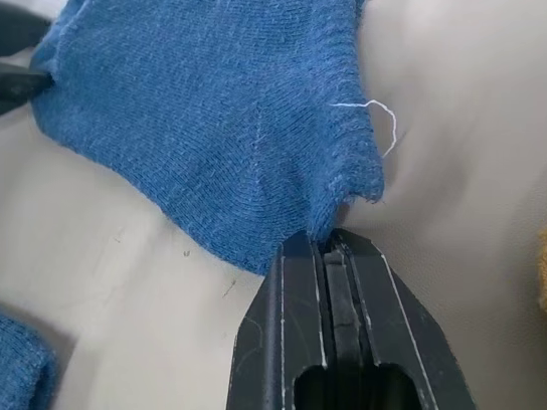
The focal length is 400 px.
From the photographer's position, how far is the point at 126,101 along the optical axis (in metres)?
0.135

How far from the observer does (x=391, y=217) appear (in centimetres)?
10.0

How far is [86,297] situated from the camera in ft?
0.438

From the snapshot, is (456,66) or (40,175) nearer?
(456,66)

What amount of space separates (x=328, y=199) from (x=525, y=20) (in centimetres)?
7.4

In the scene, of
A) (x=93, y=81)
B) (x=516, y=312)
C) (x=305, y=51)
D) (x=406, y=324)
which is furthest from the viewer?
(x=93, y=81)

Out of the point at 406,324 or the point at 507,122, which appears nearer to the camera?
the point at 406,324

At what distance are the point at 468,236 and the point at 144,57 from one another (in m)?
0.116

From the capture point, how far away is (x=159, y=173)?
11.9cm

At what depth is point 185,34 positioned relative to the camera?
0.133 meters

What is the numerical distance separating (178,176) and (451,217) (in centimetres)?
7.4

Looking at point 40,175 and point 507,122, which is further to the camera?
point 40,175

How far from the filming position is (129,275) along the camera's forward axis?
0.130 meters

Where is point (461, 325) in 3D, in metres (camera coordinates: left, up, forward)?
(-0.042, -0.027, 0.089)

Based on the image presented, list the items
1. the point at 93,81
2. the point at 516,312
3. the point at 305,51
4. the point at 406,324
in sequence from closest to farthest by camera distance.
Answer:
the point at 406,324
the point at 516,312
the point at 305,51
the point at 93,81

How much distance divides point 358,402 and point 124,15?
0.150 m

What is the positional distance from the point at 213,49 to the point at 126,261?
0.075m

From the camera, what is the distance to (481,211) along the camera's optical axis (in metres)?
0.093

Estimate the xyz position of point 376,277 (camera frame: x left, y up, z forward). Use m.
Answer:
(-0.018, -0.013, 0.070)

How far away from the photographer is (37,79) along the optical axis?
0.159 meters

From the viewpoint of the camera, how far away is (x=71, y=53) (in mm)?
147

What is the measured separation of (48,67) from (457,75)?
15.2 cm

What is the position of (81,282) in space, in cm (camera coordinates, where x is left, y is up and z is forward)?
(6.5, -2.7, 13.6)
